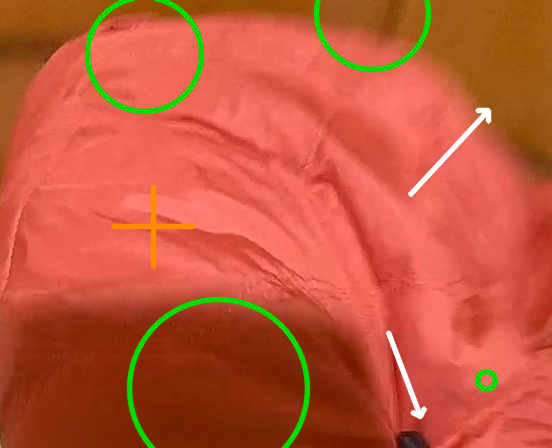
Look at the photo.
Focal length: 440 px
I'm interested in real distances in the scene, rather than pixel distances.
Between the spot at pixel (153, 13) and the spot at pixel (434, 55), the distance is 30.3 centimetres.
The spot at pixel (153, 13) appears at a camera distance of 36.7 centimetres.
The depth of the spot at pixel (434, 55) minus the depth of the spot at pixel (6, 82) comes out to 10.8 centimetres.
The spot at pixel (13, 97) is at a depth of 36.1 centimetres.
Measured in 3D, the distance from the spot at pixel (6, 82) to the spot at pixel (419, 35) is 42.4 centimetres.
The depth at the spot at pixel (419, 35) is 44.3 centimetres.
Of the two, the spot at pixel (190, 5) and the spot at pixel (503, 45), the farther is the spot at pixel (503, 45).
